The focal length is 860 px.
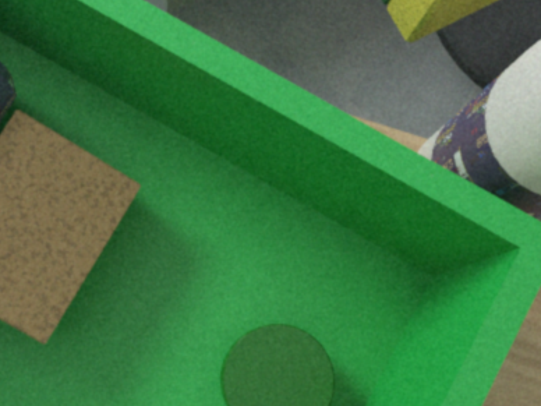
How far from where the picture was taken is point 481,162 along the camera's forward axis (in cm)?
35.1

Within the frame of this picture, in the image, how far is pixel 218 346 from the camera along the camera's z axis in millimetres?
425

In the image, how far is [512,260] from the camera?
329 mm

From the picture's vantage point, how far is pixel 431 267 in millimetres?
424

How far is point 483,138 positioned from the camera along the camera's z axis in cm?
34.3

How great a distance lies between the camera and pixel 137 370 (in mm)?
419

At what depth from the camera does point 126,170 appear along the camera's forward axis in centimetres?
43.6
